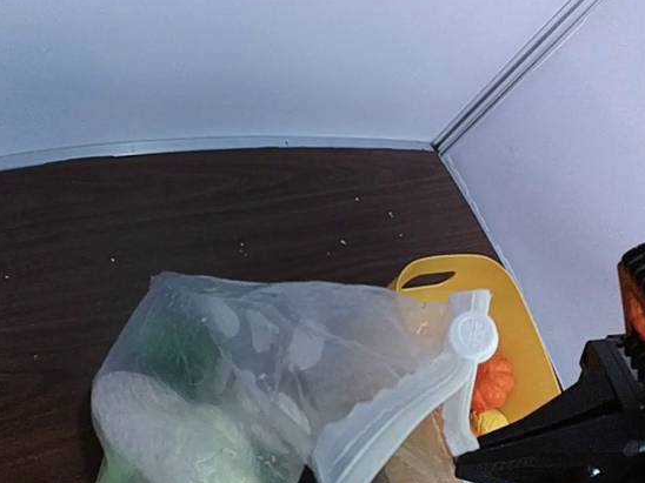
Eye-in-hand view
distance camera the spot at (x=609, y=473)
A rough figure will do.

12 cm

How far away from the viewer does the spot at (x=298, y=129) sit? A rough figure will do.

58 cm

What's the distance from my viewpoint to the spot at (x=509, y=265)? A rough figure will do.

70 cm

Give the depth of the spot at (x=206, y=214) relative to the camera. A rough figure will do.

43 cm

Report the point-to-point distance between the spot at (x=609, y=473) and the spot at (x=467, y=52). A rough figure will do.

61 cm

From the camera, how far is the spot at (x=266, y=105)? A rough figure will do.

51 cm

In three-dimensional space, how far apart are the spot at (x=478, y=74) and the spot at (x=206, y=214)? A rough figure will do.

53 cm

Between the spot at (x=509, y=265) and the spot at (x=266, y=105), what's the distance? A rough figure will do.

53 cm

